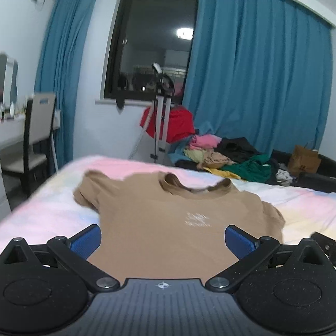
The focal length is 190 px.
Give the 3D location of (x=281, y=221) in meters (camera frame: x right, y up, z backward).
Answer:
(0.338, -0.152, -0.487)

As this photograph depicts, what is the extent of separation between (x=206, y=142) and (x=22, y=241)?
1544 millimetres

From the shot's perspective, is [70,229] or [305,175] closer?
[70,229]

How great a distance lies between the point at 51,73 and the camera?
1.55 m

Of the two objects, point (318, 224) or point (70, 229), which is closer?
point (70, 229)

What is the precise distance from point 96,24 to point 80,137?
124.2 centimetres

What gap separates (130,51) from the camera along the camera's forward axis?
1.70 meters

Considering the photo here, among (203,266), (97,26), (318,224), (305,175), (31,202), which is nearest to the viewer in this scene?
(203,266)

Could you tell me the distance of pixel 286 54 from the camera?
1.39 meters

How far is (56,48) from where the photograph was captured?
1445 millimetres

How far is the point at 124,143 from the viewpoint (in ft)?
6.09

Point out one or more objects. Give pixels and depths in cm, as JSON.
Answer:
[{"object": "pastel bed sheet", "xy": [46, 212], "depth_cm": 39.8}, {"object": "chair", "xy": [37, 140], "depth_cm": 120.3}, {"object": "tan T-shirt", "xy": [162, 219], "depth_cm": 46.0}]

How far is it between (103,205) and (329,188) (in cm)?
153.2

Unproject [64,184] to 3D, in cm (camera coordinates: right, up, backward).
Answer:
(-31.9, -4.7, -54.0)

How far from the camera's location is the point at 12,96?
4.124ft

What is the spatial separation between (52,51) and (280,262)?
7.379 ft

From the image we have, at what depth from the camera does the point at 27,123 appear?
1026 mm

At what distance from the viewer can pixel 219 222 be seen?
0.48m
